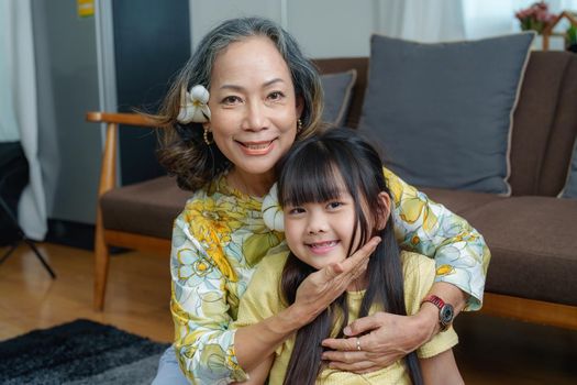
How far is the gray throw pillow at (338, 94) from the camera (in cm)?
272.9
